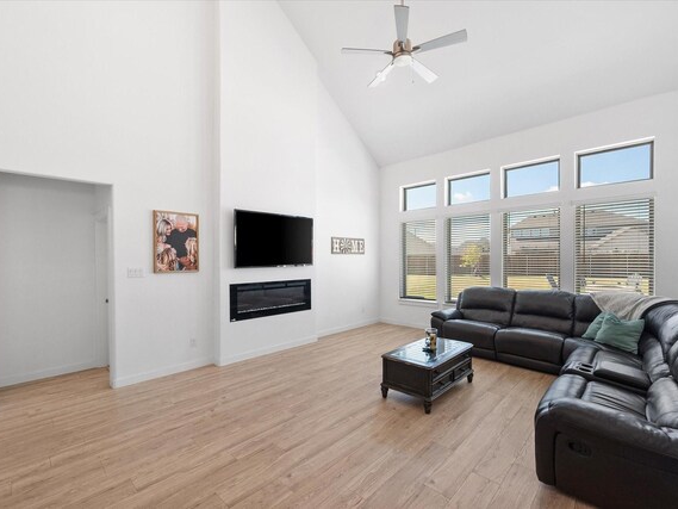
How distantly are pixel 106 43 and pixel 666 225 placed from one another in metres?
7.47

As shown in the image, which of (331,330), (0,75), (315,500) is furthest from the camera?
(331,330)

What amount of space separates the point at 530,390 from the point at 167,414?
12.6ft

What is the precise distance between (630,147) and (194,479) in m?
6.59

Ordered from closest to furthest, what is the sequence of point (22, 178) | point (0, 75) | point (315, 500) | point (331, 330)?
point (315, 500), point (0, 75), point (22, 178), point (331, 330)

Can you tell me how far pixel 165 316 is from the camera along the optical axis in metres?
4.33

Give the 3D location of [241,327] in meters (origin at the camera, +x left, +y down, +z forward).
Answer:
(1.43, 1.07, 4.85)

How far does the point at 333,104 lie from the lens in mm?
6608

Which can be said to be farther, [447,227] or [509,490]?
[447,227]

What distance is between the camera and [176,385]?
3.94m

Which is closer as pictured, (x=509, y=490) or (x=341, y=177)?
(x=509, y=490)

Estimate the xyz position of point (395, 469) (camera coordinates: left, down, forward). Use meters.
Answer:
(-0.41, 1.53, 2.32)

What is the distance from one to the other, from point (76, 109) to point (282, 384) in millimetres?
3876

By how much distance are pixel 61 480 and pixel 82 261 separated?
119 inches

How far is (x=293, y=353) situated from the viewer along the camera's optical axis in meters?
5.16

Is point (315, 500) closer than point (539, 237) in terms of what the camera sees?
Yes

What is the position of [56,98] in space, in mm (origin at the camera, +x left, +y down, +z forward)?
(3019, -1673, 3583)

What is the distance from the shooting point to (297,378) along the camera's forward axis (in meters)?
4.08

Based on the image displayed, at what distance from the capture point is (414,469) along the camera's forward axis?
2.31 meters

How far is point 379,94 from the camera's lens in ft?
19.6

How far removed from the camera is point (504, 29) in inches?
168

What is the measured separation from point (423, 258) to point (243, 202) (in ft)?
13.0

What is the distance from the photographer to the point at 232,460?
2.46 meters
